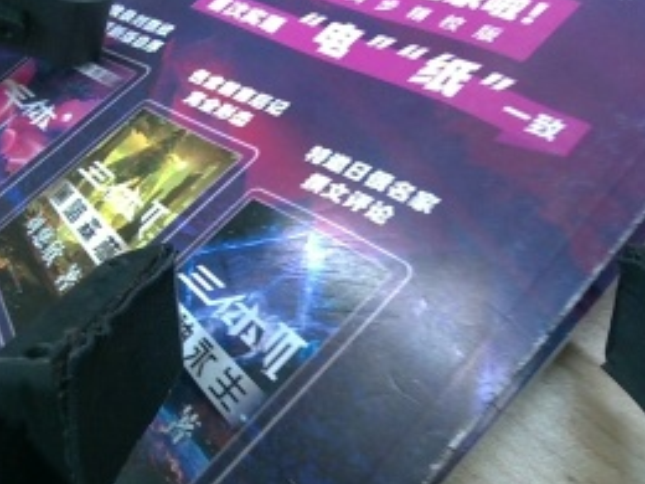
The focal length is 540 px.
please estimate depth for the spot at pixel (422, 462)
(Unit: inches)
Close to 3.5 in.
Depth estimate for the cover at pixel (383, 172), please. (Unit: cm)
Around 11.6 cm.
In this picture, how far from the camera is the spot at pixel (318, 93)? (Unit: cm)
13.1 cm or so.
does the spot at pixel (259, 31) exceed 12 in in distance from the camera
no
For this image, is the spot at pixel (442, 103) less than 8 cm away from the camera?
no
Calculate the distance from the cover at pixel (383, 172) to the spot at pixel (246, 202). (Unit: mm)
About 31 mm, straight-line.
